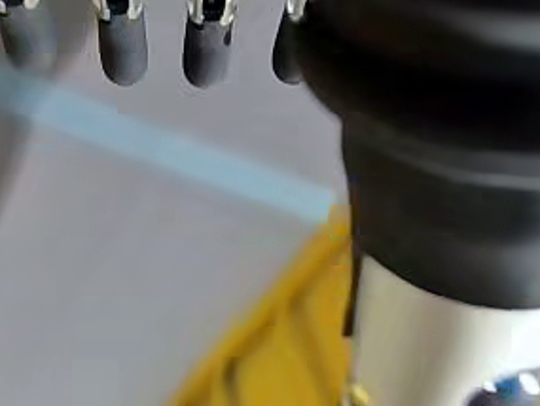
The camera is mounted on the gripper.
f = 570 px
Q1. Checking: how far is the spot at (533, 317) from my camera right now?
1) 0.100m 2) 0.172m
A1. 2

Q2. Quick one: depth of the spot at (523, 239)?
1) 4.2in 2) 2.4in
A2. 1

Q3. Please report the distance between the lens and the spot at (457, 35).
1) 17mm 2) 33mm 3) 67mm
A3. 3

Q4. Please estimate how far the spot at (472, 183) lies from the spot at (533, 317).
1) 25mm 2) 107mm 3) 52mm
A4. 2

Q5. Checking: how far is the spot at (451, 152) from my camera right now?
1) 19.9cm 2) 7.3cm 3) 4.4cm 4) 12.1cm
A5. 2

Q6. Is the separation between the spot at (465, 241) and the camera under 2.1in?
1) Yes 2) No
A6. 2

